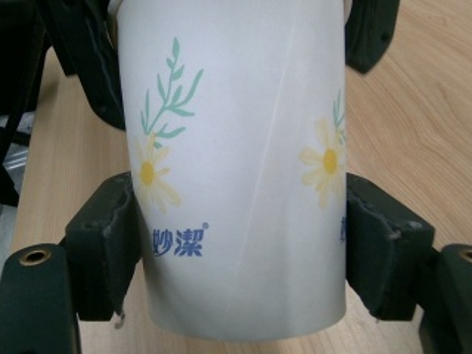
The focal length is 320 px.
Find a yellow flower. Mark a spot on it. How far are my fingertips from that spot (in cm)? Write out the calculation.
Where the fingertips would meet: at (232, 195), depth ~ 11.2 cm
Yellow flower: at (326, 176), depth ~ 6.8 cm
Ahead = object depth - fingertip depth = 6.8 - 11.2 = -4.4 cm
Right of the fingertips ~ 1.6 cm
Down from the fingertips ~ -0.7 cm
Distance = sqrt(ahead**2 + right**2 + down**2) = sqrt((-4.4)**2 + 1.6**2 + (-0.7)**2) = 4.7 cm
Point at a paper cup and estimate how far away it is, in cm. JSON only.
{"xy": [232, 64], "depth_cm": 6.1}
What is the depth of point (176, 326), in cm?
7.5
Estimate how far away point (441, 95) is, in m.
0.245
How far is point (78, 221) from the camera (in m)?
0.068
